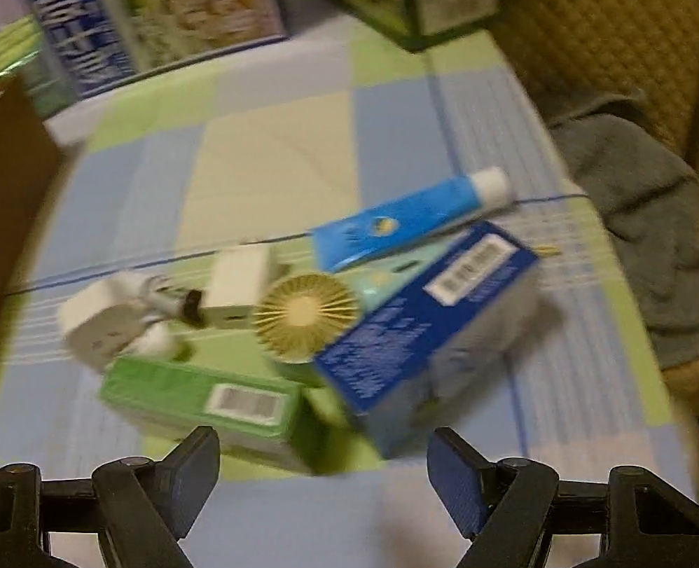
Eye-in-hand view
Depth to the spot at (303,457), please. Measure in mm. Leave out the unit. 254
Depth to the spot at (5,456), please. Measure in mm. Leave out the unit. 307
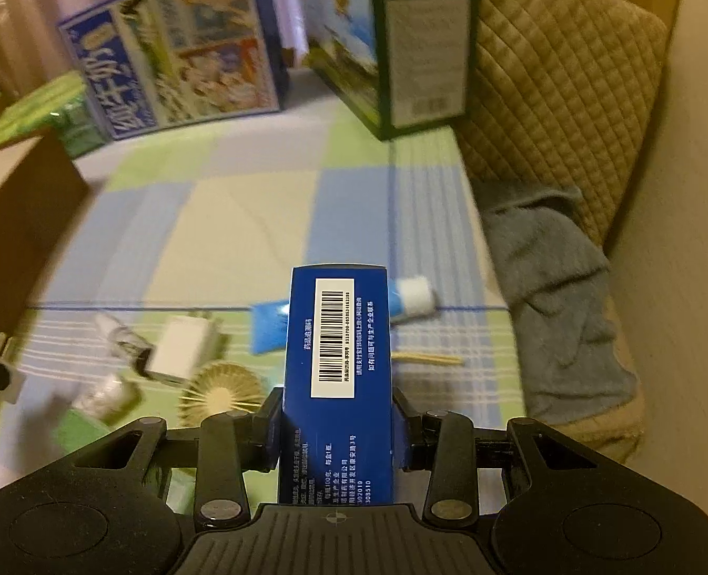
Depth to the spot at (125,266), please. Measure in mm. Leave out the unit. 351
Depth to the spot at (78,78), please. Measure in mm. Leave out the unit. 491
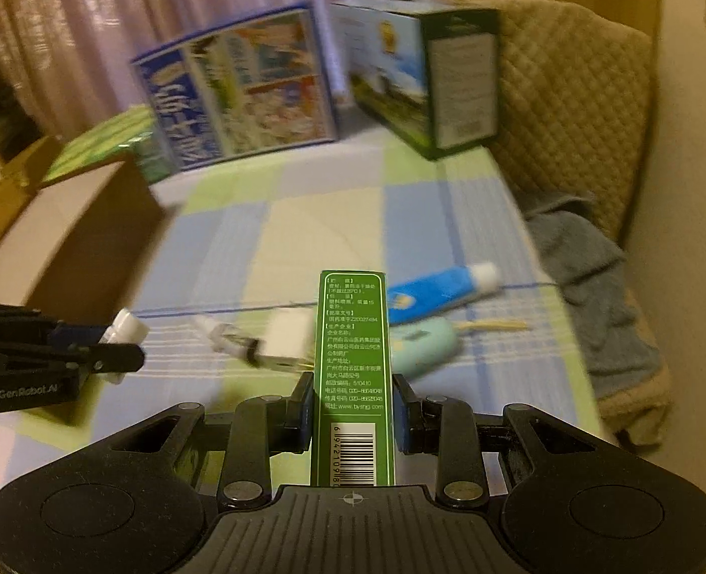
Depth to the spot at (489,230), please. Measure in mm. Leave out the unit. 383
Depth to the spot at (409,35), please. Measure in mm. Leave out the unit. 356
